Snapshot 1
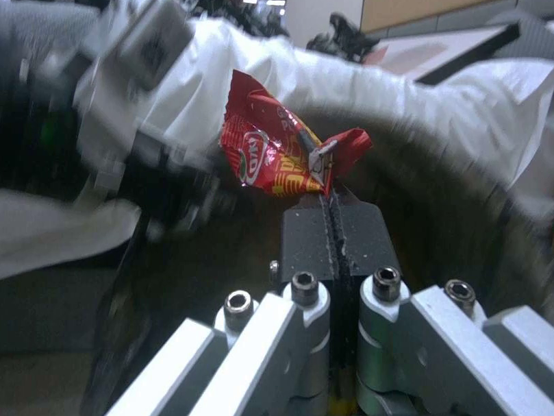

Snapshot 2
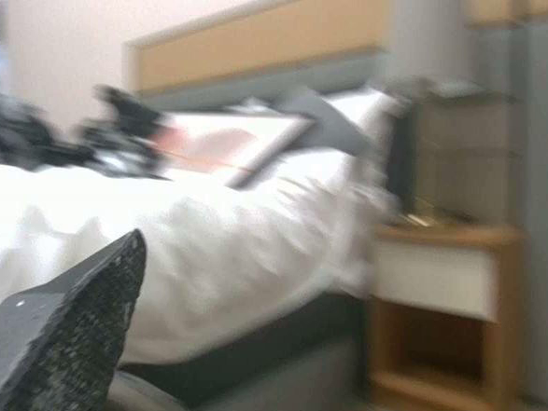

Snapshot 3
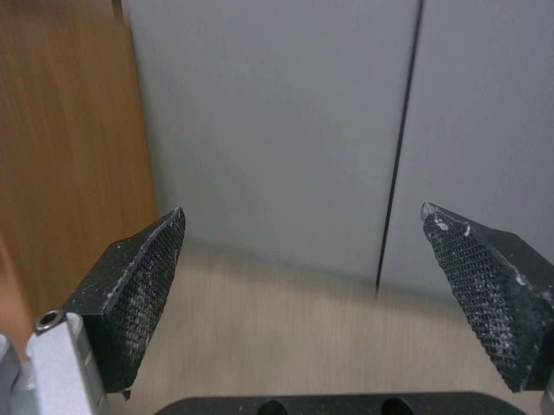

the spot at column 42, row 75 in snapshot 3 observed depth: 0.391 meters.
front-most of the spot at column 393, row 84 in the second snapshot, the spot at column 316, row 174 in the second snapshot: The spot at column 316, row 174 in the second snapshot.
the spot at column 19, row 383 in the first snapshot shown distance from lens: 0.688 meters.
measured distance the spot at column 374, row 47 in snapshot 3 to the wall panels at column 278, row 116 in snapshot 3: 0.176 meters.
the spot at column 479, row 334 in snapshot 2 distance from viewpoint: 1.339 meters.
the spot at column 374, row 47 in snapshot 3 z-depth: 0.418 meters.
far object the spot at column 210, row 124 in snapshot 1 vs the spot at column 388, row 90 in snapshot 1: The spot at column 388, row 90 in snapshot 1.
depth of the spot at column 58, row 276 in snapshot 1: 0.715 meters.
